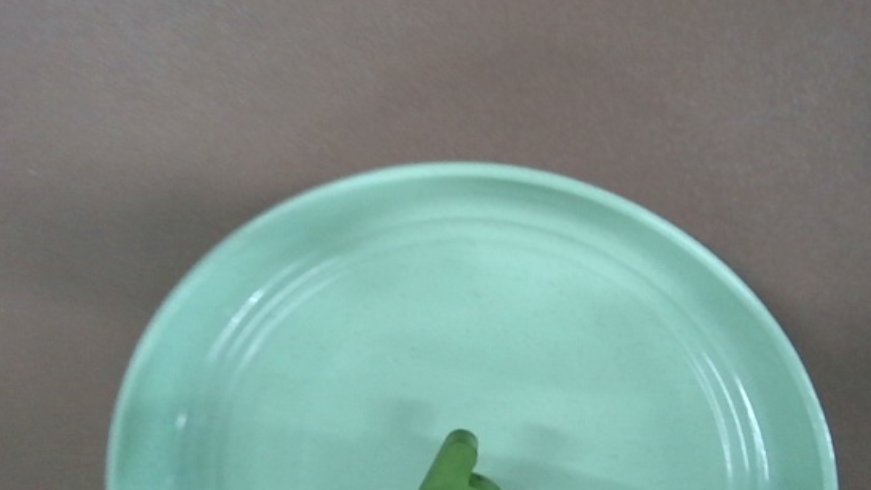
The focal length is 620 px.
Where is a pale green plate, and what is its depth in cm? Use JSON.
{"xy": [407, 304], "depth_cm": 17.7}
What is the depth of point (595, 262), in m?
0.167
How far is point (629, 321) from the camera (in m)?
0.172
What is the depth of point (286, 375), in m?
0.183
